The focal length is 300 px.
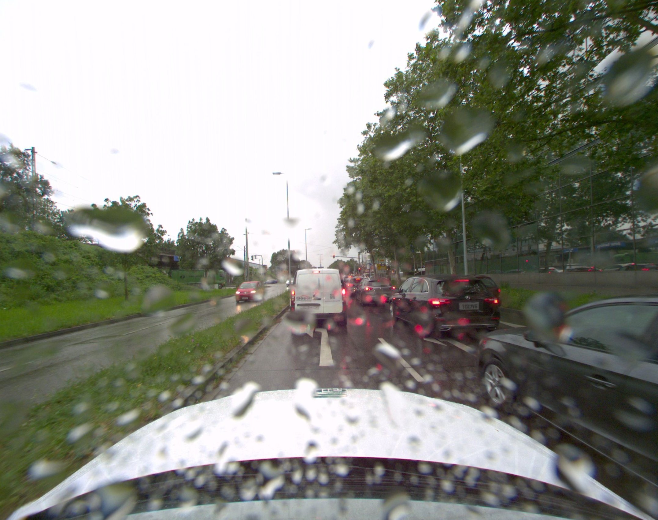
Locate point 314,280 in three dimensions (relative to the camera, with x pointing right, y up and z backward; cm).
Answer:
(-45, -63, -882)

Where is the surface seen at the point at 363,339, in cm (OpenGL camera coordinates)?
(98, -232, -859)

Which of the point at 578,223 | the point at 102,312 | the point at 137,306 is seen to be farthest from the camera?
the point at 578,223

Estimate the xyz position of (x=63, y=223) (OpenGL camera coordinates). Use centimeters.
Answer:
(-6233, 826, -6764)

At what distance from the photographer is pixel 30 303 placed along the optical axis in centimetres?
1542

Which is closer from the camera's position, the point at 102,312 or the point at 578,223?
the point at 102,312

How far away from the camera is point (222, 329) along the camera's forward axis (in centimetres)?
692

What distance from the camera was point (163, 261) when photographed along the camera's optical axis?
52018 millimetres

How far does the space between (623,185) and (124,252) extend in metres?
38.9

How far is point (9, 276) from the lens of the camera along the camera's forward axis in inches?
708

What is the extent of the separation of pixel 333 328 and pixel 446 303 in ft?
10.7

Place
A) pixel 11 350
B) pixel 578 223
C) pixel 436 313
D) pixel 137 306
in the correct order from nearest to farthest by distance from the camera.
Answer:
pixel 436 313 < pixel 11 350 < pixel 137 306 < pixel 578 223

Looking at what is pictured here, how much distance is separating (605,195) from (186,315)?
3154 cm

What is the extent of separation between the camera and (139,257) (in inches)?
896

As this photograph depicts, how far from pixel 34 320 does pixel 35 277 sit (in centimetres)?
1142

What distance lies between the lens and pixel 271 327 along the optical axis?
8994mm

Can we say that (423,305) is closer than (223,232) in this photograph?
Yes

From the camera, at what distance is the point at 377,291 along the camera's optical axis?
48.0ft

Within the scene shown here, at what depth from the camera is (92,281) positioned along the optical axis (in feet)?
78.2

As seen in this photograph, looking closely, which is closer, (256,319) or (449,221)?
(256,319)

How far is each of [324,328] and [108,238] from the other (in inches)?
733

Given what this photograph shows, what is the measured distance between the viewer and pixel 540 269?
25.5m

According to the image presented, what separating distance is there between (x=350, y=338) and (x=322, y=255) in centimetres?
251
